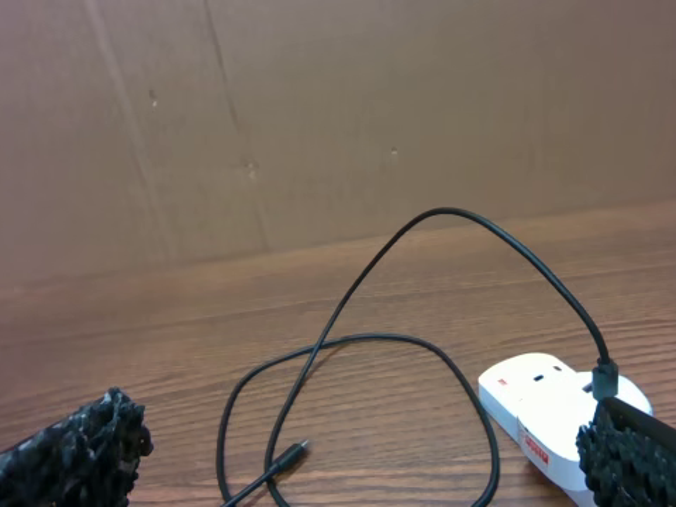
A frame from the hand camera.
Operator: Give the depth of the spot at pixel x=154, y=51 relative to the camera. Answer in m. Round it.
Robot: 0.57 meters
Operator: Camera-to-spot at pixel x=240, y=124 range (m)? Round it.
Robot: 0.59 meters
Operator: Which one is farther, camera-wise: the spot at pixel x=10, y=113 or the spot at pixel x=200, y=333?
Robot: the spot at pixel x=10, y=113
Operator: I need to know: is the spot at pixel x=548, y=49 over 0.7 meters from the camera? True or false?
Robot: false
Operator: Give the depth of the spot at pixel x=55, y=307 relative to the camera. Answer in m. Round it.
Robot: 0.62 meters
